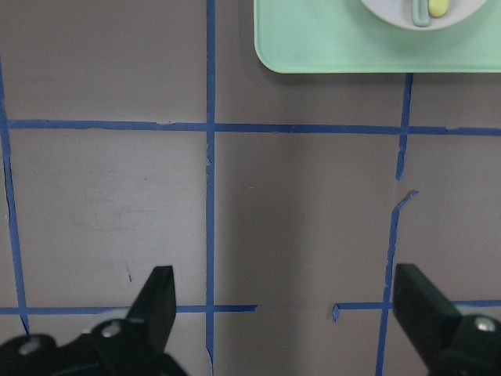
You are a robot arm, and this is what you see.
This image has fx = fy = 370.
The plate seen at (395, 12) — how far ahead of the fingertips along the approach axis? 11.9 inches
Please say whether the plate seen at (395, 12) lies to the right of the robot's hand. yes
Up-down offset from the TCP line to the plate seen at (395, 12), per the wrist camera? 7.1 inches up
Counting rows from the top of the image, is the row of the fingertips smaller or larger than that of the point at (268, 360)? smaller
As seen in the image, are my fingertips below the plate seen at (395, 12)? yes
